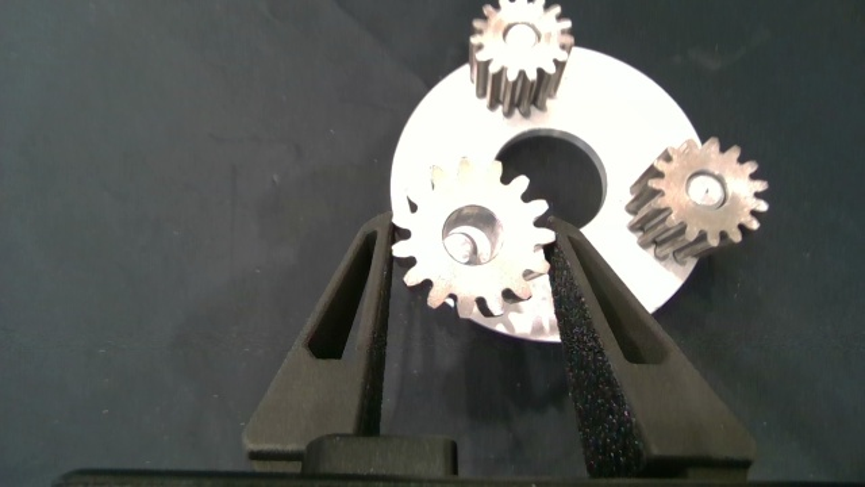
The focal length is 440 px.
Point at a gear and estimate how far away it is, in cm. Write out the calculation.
Pixel: (521, 42)
Endpoints: (469, 58), (568, 58)
Size in pixels = 568 - 469 = 99 px
Physical size ≈ 4.1 cm
Depth = focal length × physical size / size in pixels = 440 × 4.1 / 99 = 18.2 cm
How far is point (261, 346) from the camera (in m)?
0.193
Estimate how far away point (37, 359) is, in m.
0.197
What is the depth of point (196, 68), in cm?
23.1
